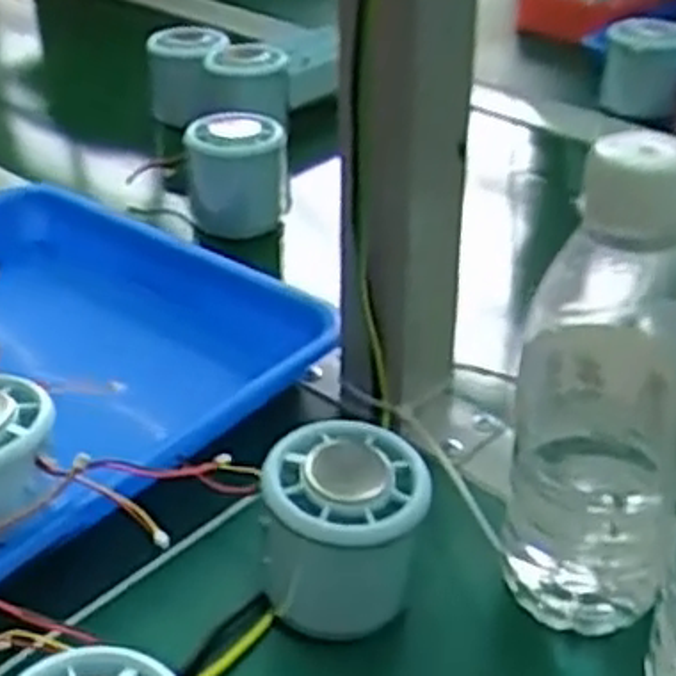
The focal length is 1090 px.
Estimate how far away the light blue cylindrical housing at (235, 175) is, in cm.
63.5
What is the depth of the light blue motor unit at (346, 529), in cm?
38.0
